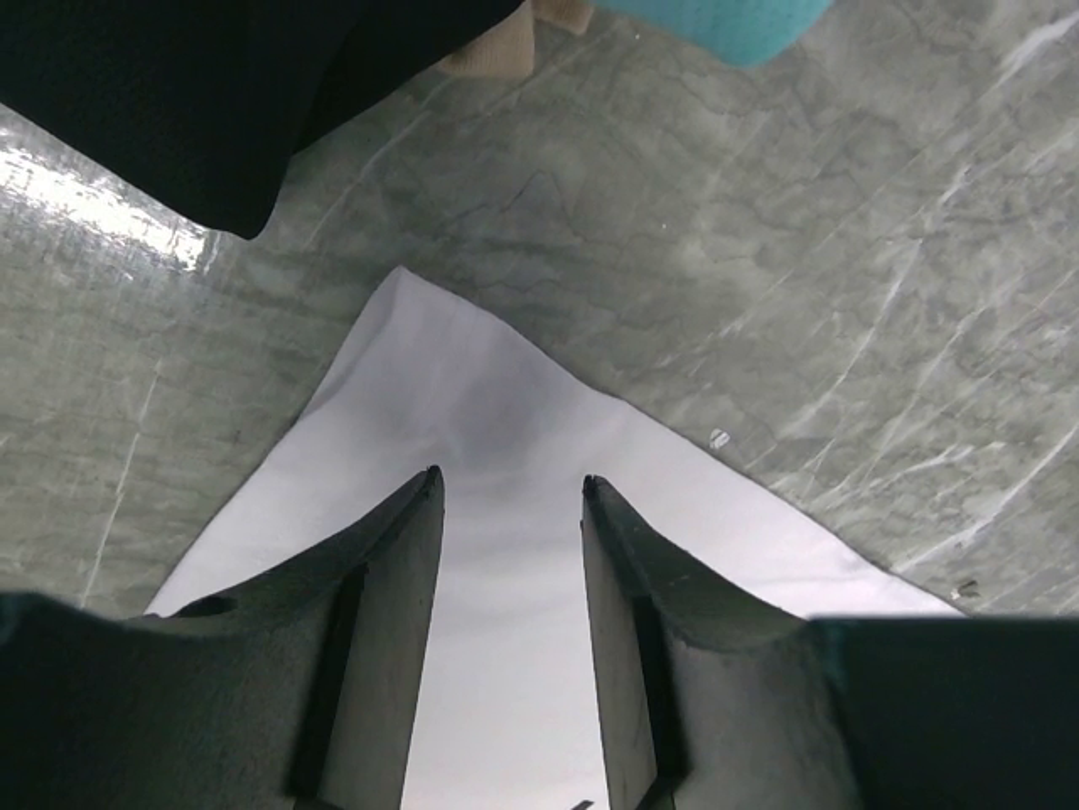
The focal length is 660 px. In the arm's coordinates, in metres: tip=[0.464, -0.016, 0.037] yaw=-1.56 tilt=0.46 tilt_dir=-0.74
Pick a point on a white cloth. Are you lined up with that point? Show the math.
White cloth: pixel (432, 383)
Spot straight below the gripper: (486, 436)
Gap right in the image ≈ -0.012 m
Gap up in the image ≈ 0.017 m
Image right, in the arm's axes = (cos(yaw), sin(yaw)) = (cos(-1.56), sin(-1.56)) = (0.011, -1.000)
Image up, in the arm's axes = (-sin(yaw), cos(yaw)) = (1.000, 0.011)
Move = gap right × image right + gap up × image up = -0.012 × (0.011, -1.000) + 0.017 × (1.000, 0.011) = (0.017, 0.012) m
Target = tip + move = (0.464, -0.016) + (0.017, 0.012) = (0.481, -0.004) m
Length of the move = √(0.017² + 0.012²) = 0.021 m
Lined up (within 0.02 m)? 0.021 ≥ 0.02, so no
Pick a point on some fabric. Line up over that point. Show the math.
Fabric: pixel (193, 97)
Spot straight below the gripper: (486, 436)
Gap right in the image ≈ -0.045 m
Gap up in the image ≈ 0.082 m
Image right, in the arm's axes = (cos(yaw), sin(yaw)) = (cos(-1.56), sin(-1.56)) = (0.011, -1.000)
Image up, in the arm's axes = (-sin(yaw), cos(yaw)) = (1.000, 0.011)
Move = gap right × image right + gap up × image up = -0.045 × (0.011, -1.000) + 0.082 × (1.000, 0.011) = (0.082, 0.046) m
Target = tip + move = (0.464, -0.016) + (0.082, 0.046) = (0.546, 0.030) m
Length of the move = √(0.082² + 0.046²) = 0.094 m
Lined up already (within 0.02 m)? 0.094 ≥ 0.02, so no
